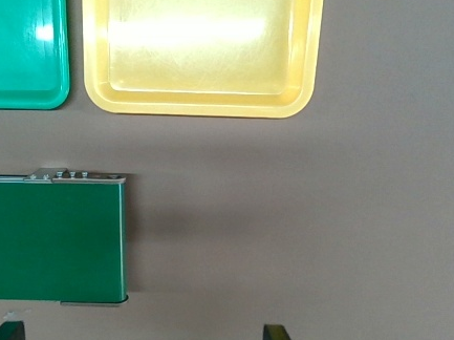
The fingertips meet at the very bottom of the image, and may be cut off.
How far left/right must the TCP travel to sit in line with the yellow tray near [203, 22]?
Should be 48 millimetres to the right.
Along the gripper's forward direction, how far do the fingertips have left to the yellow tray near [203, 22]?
339 millimetres in the pointing direction.
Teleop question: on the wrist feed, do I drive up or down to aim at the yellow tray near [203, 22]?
Up, in its own frame.
